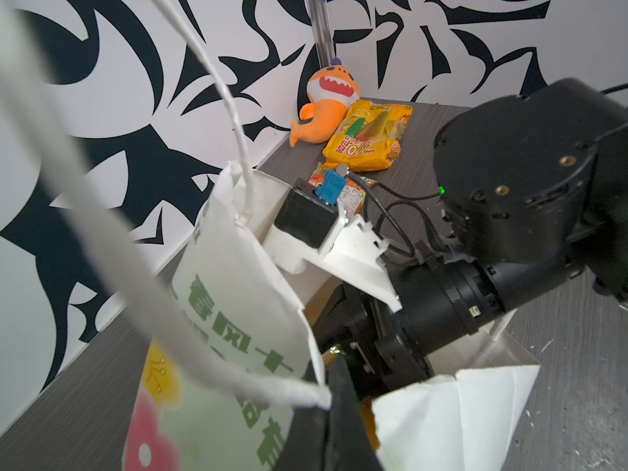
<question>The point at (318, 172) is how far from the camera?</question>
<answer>48.8 cm</answer>
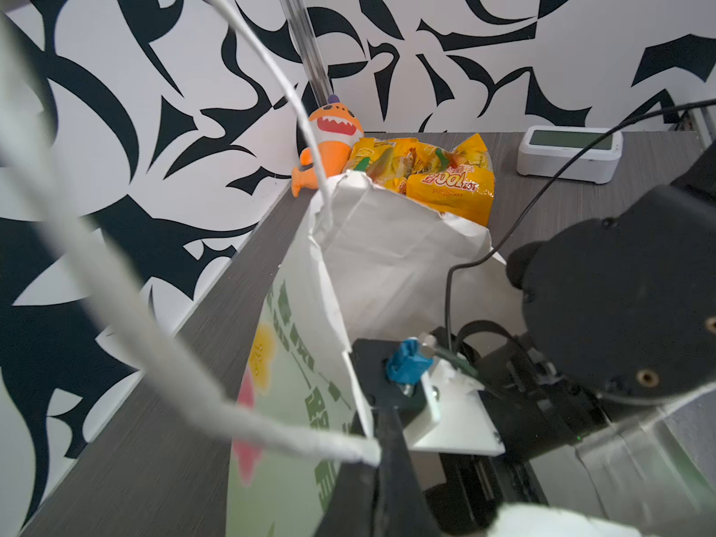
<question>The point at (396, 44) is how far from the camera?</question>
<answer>60.9 cm</answer>
